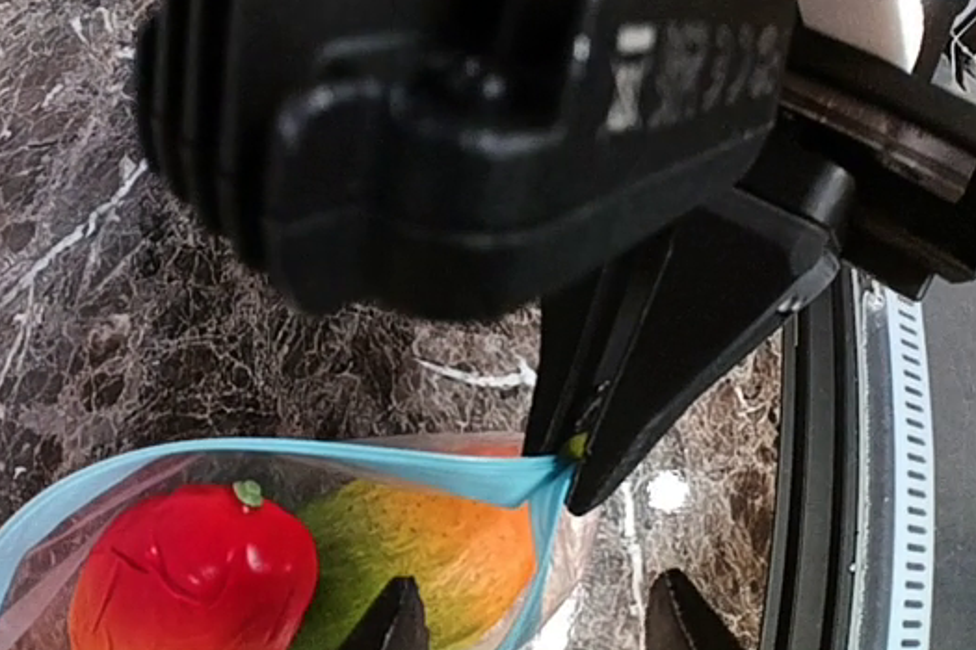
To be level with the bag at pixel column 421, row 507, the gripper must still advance 5.4 cm.
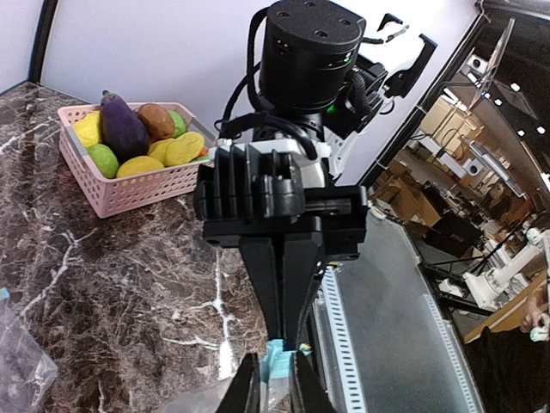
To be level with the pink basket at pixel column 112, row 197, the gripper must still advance 28.7 cm.
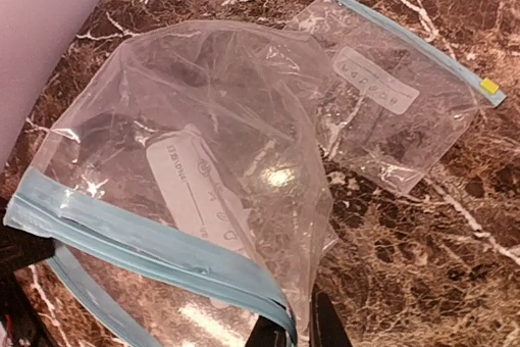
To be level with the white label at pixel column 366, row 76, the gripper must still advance 23.1 cm.
